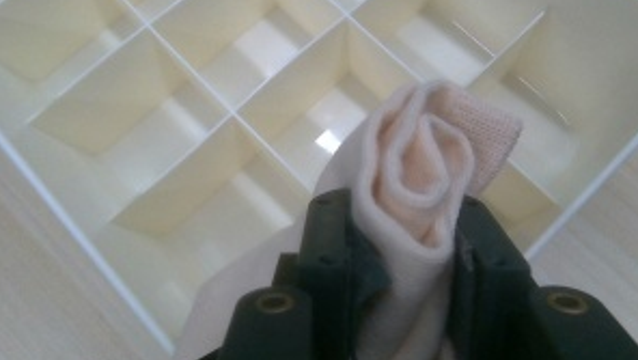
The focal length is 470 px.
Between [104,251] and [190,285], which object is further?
[190,285]

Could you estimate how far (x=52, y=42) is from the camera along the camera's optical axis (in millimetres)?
253

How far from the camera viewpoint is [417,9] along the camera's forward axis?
0.816 ft

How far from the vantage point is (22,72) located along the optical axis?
0.251 metres

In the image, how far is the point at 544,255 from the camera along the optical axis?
21.6 cm

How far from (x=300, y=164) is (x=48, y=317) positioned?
144mm

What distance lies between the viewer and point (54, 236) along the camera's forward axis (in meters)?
0.243

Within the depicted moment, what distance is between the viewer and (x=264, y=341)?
0.059 m

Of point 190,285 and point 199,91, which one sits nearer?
point 190,285

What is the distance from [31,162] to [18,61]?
10.3 cm

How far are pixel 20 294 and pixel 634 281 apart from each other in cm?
29.8

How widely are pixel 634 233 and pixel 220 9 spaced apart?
0.229 m

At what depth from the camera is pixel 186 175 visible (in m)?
0.206

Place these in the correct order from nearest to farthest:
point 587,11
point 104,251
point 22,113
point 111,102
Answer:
point 104,251, point 587,11, point 22,113, point 111,102

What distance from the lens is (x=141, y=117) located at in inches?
9.87

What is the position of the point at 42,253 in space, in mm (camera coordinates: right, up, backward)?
(-139, -37, -243)

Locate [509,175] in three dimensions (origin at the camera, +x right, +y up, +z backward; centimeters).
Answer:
(7.7, 0.2, -18.5)
